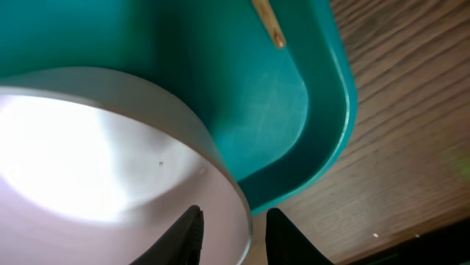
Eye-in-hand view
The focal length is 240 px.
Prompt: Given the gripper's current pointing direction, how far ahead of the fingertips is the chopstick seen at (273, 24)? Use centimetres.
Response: 3 cm

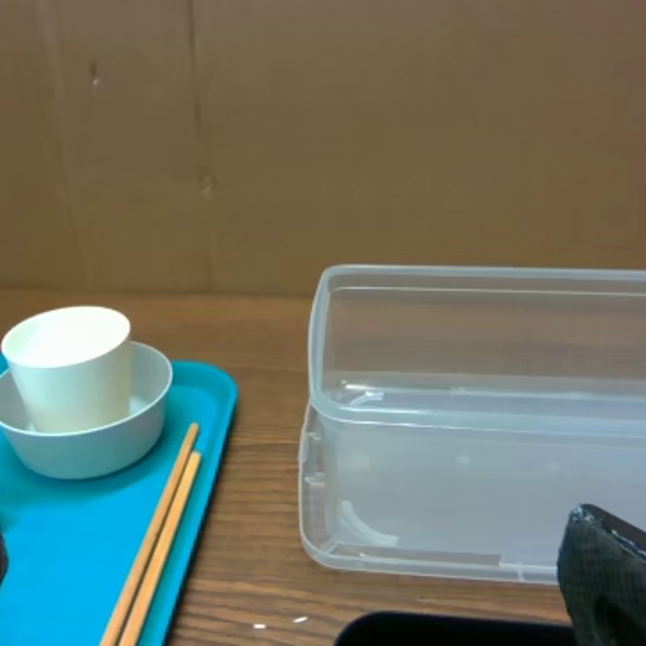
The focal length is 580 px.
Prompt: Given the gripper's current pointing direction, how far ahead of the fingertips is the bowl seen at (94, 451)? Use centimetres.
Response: 21 cm

